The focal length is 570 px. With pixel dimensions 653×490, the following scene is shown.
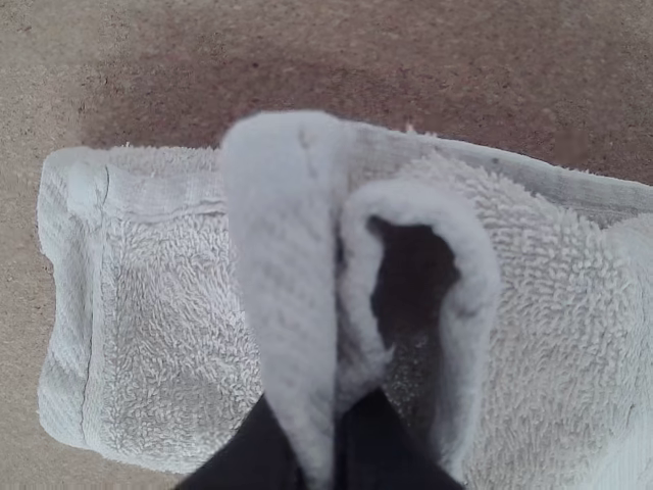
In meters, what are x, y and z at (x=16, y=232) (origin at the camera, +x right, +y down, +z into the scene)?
(-0.105, -0.008, 0.158)

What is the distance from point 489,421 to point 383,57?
0.101m

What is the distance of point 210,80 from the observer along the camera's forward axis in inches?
5.89

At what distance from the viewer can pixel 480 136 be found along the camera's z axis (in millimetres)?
154

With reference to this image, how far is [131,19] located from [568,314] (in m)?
0.142

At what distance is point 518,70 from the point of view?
0.491 feet

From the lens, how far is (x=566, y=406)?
10.3cm

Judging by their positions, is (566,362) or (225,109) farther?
(225,109)

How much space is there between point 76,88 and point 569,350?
152mm

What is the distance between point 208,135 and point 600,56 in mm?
123

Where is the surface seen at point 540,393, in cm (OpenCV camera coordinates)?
(4.1, 2.7, 10.1)

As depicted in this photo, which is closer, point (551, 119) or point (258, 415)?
point (258, 415)

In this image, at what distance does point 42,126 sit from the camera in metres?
0.151

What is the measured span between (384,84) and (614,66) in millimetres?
77

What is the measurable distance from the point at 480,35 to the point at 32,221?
0.150 metres

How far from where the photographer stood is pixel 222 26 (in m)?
0.146

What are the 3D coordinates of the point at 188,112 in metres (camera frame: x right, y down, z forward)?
(-0.042, -0.041, 0.151)

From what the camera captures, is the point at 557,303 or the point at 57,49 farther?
the point at 57,49

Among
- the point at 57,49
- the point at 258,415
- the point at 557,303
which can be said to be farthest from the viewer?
the point at 57,49

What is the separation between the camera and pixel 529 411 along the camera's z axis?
10.2 cm

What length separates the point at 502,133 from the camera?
15.3cm

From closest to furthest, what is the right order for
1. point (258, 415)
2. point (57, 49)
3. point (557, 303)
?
point (258, 415) → point (557, 303) → point (57, 49)

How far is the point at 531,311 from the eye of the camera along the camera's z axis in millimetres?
99
